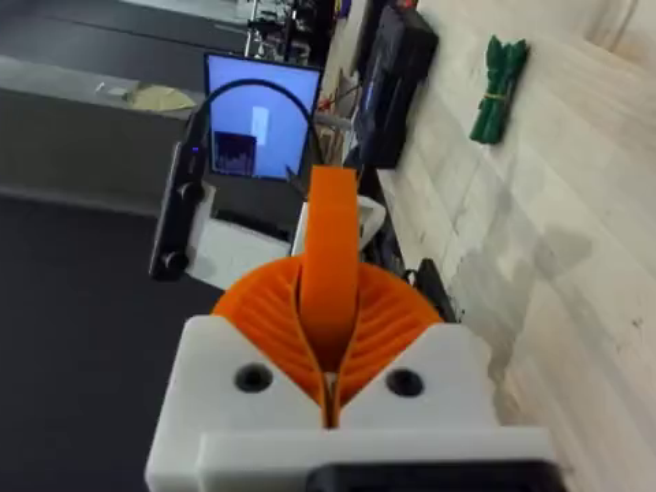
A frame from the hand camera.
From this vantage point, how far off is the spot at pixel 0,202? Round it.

roughly 133 inches

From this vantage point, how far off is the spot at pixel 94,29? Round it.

roughly 169 inches

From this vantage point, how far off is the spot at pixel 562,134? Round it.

roughly 16 inches

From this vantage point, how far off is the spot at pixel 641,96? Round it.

roughly 13 inches

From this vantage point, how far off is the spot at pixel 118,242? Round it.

roughly 133 inches

